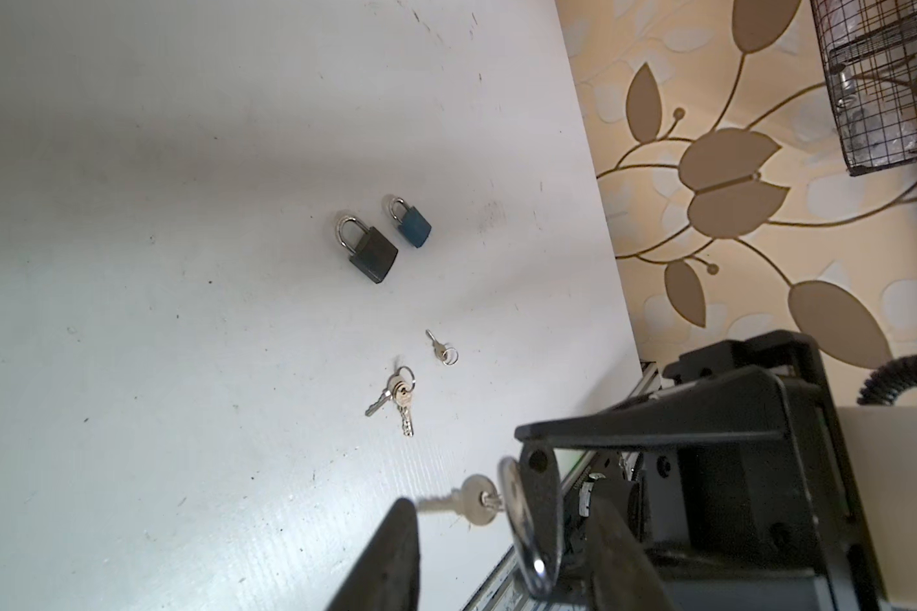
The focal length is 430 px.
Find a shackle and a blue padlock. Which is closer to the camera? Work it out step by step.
Shackle: pixel (526, 530), depth ≈ 11.4 cm
Blue padlock: pixel (413, 224), depth ≈ 36.9 cm
Compare the depths: 11.4 < 36.9
Closer to the camera: shackle
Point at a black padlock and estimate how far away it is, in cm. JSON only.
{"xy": [373, 254], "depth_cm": 33.2}
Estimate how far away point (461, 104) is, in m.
0.458
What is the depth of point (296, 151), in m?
0.308
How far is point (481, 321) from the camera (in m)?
0.429
